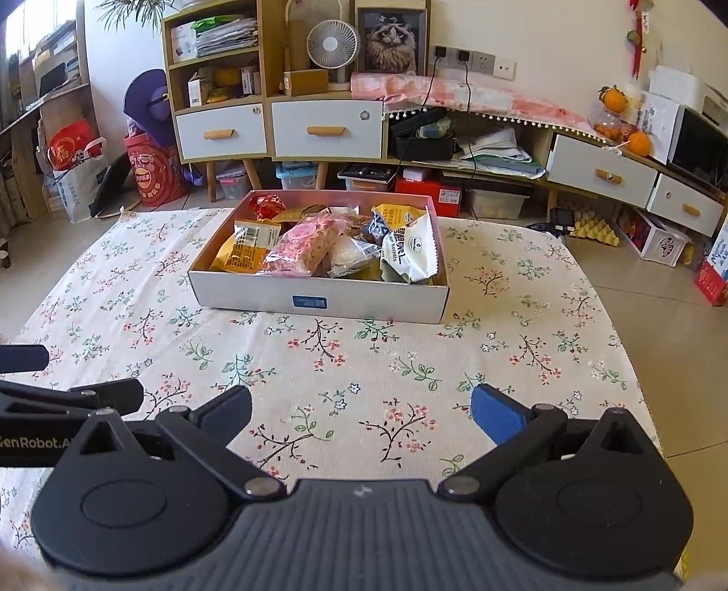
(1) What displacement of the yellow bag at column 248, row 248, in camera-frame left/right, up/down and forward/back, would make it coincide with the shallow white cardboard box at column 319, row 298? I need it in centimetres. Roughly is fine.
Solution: right 7 centimeters, down 5 centimeters and back 0 centimeters
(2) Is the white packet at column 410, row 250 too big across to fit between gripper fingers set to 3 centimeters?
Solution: yes
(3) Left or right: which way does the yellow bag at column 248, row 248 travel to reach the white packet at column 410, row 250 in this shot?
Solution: right
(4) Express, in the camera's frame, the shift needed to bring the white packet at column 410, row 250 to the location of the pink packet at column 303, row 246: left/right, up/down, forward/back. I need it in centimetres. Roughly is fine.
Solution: left 9 centimeters, up 1 centimeter and forward 1 centimeter
